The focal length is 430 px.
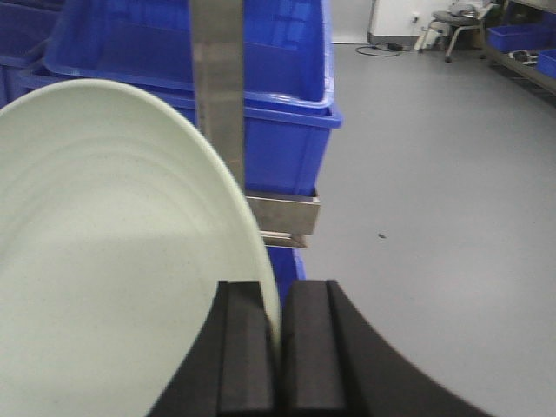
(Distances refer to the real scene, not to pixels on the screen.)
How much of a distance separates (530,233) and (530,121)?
1271 millimetres

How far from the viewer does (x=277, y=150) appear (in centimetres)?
69.4

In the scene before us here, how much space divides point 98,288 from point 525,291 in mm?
1738

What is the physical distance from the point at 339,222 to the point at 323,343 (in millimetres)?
1794

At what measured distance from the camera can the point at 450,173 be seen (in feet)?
7.335

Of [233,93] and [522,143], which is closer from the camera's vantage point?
[233,93]

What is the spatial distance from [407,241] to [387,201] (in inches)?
11.19

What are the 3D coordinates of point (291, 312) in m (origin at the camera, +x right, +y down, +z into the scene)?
(0.003, 0.027, 0.097)

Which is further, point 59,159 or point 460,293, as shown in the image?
point 460,293

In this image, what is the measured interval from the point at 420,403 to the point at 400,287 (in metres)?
1.599

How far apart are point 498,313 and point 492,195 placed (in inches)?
29.77

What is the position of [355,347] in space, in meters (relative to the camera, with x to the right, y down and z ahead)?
(0.015, 0.029, 0.081)

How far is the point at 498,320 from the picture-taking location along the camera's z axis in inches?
57.59

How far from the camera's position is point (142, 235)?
16.1cm

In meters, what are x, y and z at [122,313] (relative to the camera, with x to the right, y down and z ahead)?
(-0.058, 0.045, 0.161)

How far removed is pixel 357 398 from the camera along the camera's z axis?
0.070 meters

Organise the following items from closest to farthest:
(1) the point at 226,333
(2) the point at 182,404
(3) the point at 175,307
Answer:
(2) the point at 182,404
(1) the point at 226,333
(3) the point at 175,307

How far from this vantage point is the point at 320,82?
0.732m

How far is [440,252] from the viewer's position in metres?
1.732

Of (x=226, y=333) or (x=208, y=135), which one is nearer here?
(x=226, y=333)

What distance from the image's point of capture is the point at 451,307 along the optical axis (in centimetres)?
150.3

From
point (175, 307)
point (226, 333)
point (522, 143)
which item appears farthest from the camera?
point (522, 143)

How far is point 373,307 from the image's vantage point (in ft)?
4.928
